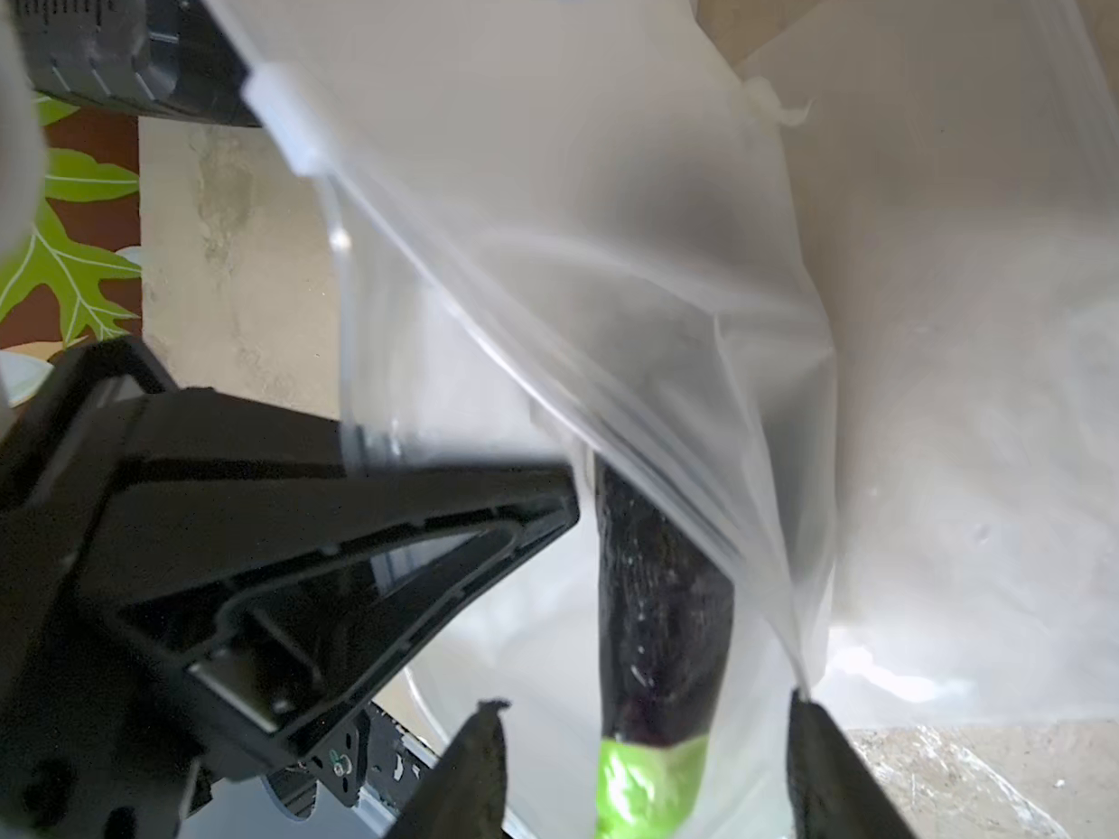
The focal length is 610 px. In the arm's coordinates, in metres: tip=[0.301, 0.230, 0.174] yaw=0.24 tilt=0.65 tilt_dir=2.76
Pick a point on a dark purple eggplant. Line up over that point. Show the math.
Dark purple eggplant: pixel (660, 601)
Spot straight below the gripper: (867, 502)
Error right in the image: about -0.012 m
Error up in the image: about 0.010 m (as if seen from straight overhead; perspective puts the point's pixel below the landing spot)
Image right, in the arm's axes = (cos(yaw), sin(yaw)) = (cos(0.24), sin(0.24)) = (0.971, 0.238)
Image up, in the arm's axes = (-sin(yaw), cos(yaw)) = (-0.238, 0.971)
Move = error right * image right + error up * image up = -0.012 * (0.971, 0.238) + 0.010 * (-0.238, 0.971) = (-0.014, 0.007) m
New position = tip + move = (0.301, 0.230) + (-0.014, 0.007) = (0.287, 0.237) m
Length of the move = sqrt((-0.014)^2 + 0.007^2) = 0.016 m
Lined up before the move (within 0.02 m)? 0.016 < 0.02, so yes
